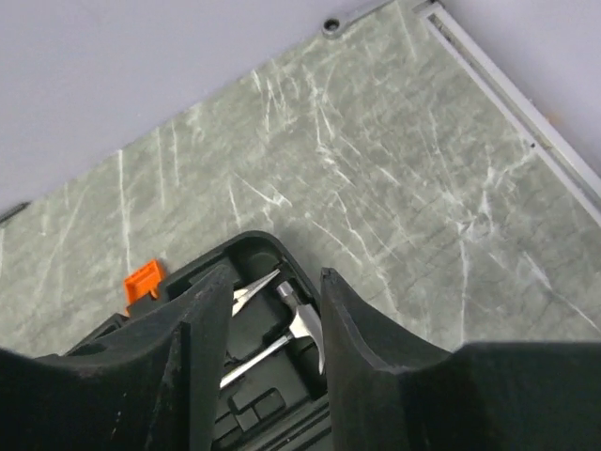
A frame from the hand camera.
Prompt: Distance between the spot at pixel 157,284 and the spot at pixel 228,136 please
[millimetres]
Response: 159 mm.

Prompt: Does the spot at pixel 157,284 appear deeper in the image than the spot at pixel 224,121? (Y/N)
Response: N.

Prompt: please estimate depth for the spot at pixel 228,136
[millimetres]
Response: 400 mm.

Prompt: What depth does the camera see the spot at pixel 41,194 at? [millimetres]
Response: 424 mm.

